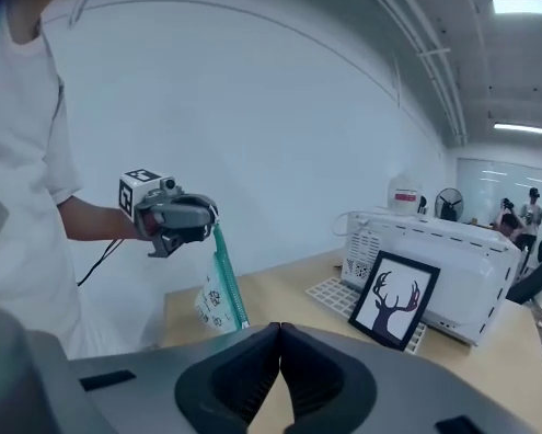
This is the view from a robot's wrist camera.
point x=232, y=179 z-depth: 72.8 cm
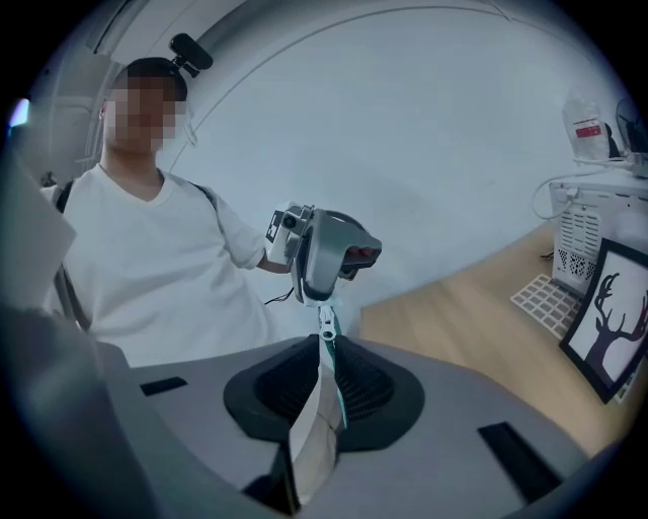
point x=339, y=135 z-depth: 53.8 cm
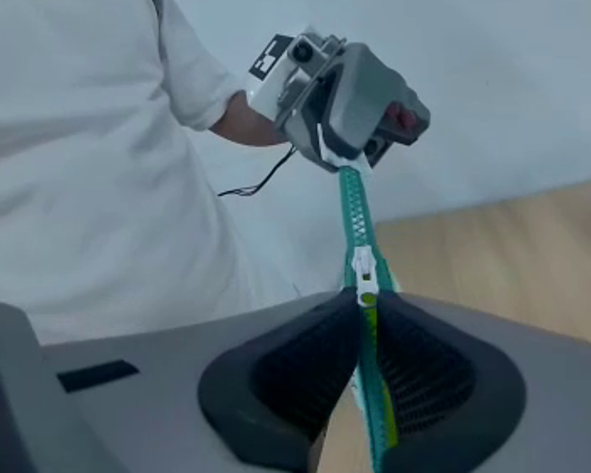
point x=223, y=157 z-depth: 85.7 cm
